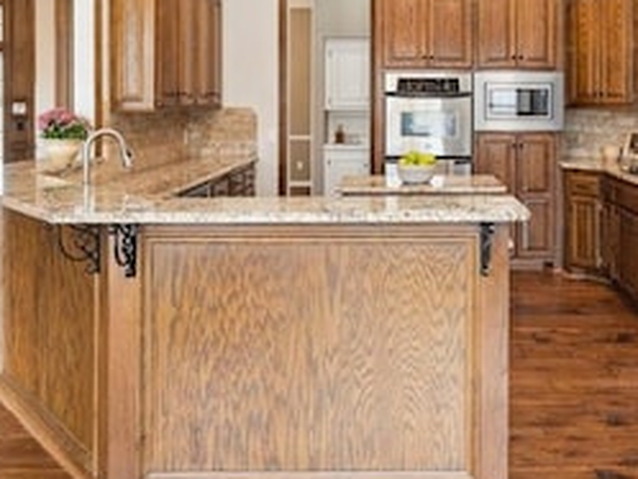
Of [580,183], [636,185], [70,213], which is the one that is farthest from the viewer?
[580,183]

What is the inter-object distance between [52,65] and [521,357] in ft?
26.0

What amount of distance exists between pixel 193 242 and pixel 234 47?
13.1 ft

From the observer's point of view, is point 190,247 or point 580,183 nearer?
point 190,247

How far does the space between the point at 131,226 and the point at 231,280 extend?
15.3 inches

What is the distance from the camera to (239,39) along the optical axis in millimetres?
6442

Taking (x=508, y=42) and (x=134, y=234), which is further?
(x=508, y=42)

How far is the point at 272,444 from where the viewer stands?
292 cm

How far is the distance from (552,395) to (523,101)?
2.98m

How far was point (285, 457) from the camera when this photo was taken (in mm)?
2924

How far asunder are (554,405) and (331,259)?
4.91ft

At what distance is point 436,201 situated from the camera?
288 cm

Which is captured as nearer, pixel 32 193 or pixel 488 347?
pixel 488 347

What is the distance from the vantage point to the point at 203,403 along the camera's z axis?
2931 millimetres

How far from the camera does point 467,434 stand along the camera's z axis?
282 cm

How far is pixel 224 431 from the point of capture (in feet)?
9.63

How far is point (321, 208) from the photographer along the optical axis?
270 cm

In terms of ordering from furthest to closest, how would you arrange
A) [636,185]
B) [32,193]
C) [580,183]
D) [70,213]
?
[580,183]
[636,185]
[32,193]
[70,213]

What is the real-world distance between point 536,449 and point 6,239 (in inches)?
104

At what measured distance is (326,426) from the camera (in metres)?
2.89

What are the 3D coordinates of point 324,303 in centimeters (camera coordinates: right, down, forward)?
(3, 21, 283)

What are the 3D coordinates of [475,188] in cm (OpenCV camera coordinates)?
(86, -28, 416)

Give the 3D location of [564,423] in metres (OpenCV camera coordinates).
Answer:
(1.08, 0.79, 3.43)
